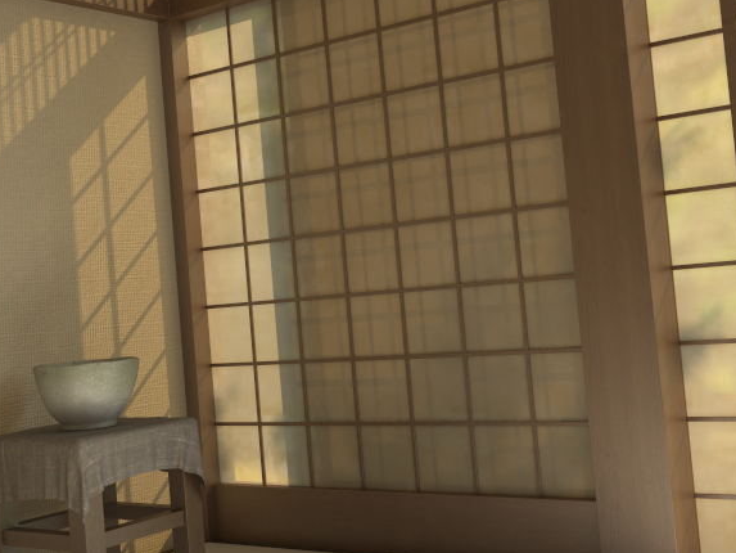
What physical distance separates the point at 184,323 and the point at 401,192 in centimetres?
119

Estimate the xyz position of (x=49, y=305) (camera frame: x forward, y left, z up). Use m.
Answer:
(4.33, 1.21, -0.11)

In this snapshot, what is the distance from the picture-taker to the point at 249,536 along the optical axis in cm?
475

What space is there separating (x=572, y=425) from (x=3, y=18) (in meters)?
2.57

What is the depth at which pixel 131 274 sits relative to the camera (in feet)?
15.3

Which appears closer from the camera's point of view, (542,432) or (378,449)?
(542,432)

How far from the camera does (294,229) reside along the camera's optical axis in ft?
15.1

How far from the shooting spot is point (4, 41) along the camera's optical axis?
424 centimetres

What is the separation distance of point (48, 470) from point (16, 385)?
0.63 metres

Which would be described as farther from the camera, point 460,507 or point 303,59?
point 303,59

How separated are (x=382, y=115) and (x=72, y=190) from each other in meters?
1.26

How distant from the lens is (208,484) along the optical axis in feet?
15.9

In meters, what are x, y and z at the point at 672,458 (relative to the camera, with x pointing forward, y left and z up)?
(3.66, -0.97, -0.58)

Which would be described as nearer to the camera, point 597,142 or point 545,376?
point 597,142

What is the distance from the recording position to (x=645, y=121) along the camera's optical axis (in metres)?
3.72

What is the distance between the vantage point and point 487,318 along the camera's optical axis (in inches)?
161

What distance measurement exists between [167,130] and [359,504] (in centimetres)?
178

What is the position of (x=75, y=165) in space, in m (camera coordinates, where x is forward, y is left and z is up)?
(4.48, 1.16, 0.44)

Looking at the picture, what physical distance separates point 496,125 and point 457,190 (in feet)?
0.92

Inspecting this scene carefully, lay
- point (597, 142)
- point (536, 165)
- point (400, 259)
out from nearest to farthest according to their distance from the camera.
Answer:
point (597, 142)
point (536, 165)
point (400, 259)

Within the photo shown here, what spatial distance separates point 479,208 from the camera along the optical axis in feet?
13.4

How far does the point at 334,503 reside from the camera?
448 cm

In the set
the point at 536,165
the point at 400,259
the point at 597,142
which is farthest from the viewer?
the point at 400,259
